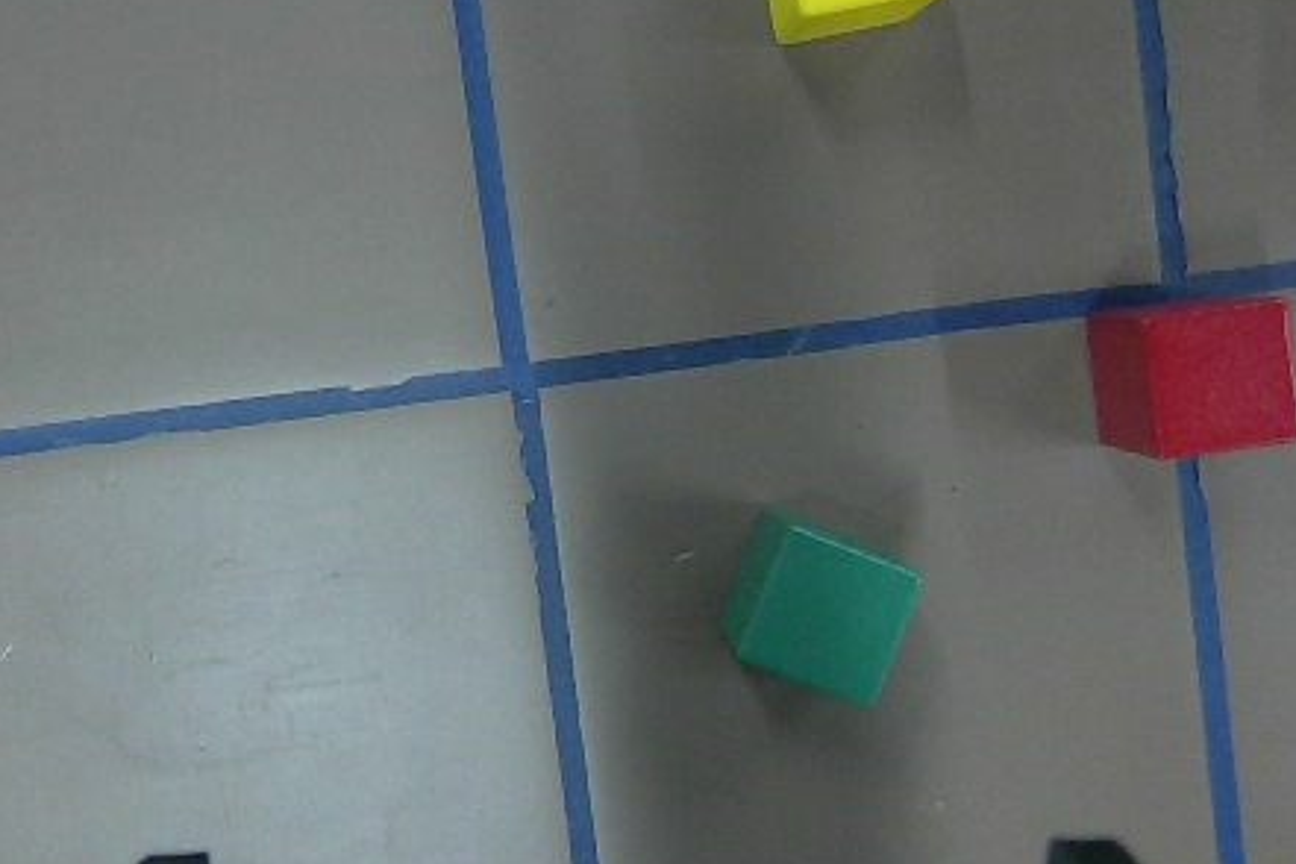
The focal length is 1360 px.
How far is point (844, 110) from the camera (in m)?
0.494
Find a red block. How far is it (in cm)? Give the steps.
Location: (1194, 380)
Edge pixels: (1187, 302), (1203, 454)
Size in the image = √((1203 - 1187)² + (454 - 302)²) = 153 px
Actual size ≈ 5.1 cm
Distance = focal length × actual size / size in the image = 1360 × 5.1 / 153 = 45.3 cm
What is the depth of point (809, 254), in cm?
49.7
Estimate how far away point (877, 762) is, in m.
0.507
